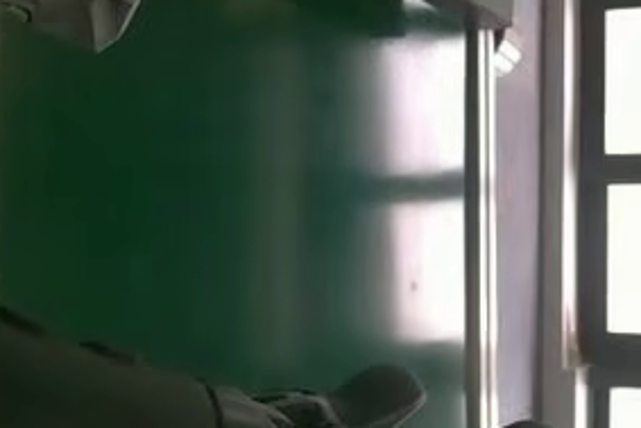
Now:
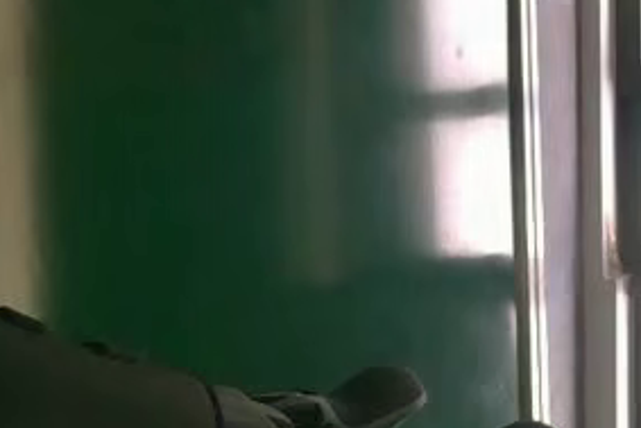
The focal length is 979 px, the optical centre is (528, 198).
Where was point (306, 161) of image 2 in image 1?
[253, 254]
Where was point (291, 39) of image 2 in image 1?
[242, 132]
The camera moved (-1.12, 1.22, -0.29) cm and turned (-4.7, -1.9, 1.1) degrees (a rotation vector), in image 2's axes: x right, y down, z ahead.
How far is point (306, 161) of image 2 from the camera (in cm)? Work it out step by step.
Same point in image 1: (253, 254)
Lens distortion: small
Corrected for the turn = (253, 254) rotated by (4.7, 1.9, -1.1) degrees = (288, 178)
Shift in x = 288 - 306 = -18 px
Pixels from centre = 288 - 528 = -240 px
Depth = (focal length * move right - pixels from centre * move ahead) / shift = (979 * (-1.12) - (-240) * (-0.29)) / (-18) = (-1096.48 - 69.6) / (-18) = -1166.08 / (-18) = 64.8 cm
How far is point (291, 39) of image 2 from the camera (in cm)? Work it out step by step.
Same point in image 1: (242, 132)
Lens distortion: small
Corrected for the turn = (242, 132) rotated by (4.7, 1.9, -1.1) degrees = (273, 57)
Shift in x = 273 - 291 = -18 px
Pixels from centre = 273 - 528 = -255 px
Depth = (focal length * move right - pixels from centre * move ahead) / shift = (979 * (-1.12) - (-255) * (-0.29)) / (-18) = (-1096.48 - 73.95) / (-18) = -1170.43 / (-18) = 65.0 cm
